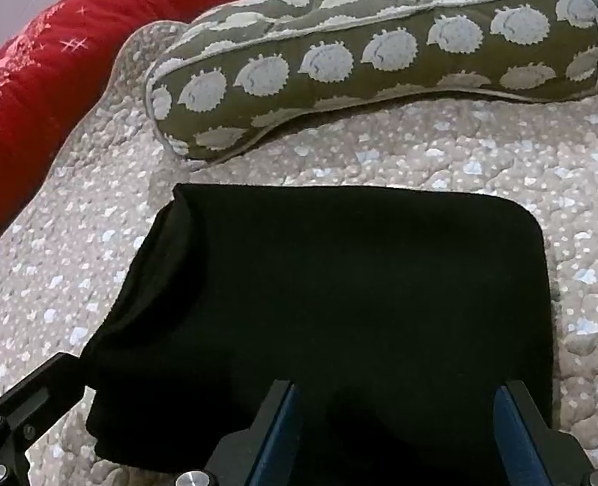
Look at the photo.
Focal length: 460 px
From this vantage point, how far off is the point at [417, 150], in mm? 319mm
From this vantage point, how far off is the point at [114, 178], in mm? 487mm
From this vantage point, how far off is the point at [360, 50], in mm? 328mm
